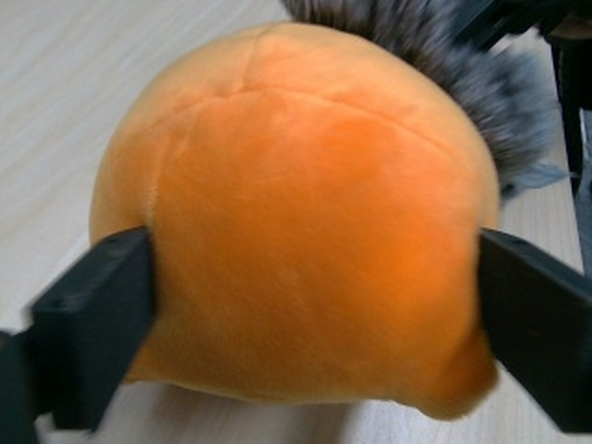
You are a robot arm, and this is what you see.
Find the true width of the orange plush. Measure in centimetres. Answer: 8.9
Can you tell how far the orange plush is from the camera (centimetres)? Answer: 7.9
